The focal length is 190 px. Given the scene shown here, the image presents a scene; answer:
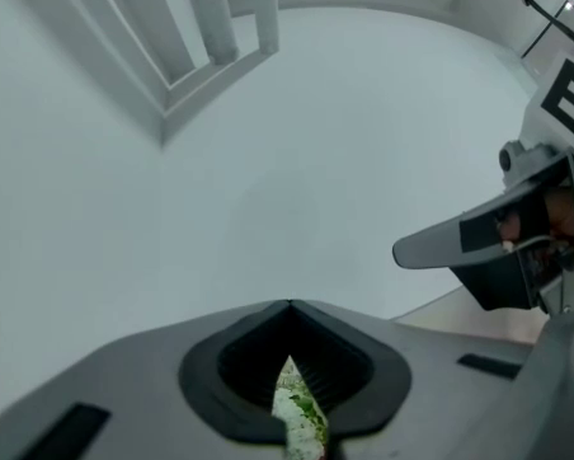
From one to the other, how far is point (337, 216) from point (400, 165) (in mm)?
281

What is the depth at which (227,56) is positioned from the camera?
0.641 m

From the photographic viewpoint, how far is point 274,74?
2.045 ft

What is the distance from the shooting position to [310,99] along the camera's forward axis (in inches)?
23.41

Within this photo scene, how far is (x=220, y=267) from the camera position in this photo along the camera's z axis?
525mm

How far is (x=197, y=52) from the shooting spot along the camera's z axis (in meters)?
0.654

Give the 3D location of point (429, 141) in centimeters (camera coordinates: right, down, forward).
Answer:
(52.0, -30.7, 55.0)

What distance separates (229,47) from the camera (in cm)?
59.8

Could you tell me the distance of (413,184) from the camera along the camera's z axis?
53.2 cm

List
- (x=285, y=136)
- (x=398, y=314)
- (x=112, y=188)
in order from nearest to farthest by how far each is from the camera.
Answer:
(x=112, y=188) < (x=398, y=314) < (x=285, y=136)

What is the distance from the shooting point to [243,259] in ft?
1.726

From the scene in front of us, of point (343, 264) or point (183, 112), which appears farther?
point (183, 112)

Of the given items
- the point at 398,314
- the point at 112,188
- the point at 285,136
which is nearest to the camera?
the point at 112,188

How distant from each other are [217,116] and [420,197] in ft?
2.475

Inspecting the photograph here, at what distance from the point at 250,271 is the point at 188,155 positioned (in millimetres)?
443

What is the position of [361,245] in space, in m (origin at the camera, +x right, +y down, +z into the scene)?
(0.207, 0.047, 0.516)

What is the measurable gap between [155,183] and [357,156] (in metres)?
0.644

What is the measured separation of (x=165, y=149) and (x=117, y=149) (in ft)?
0.871

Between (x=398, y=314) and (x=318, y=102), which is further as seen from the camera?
(x=318, y=102)

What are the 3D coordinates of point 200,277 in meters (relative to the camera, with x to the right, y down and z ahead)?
(-0.249, 0.141, 0.522)

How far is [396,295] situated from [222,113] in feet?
2.715

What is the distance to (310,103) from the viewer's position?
23.30 inches

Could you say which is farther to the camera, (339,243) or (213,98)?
(213,98)
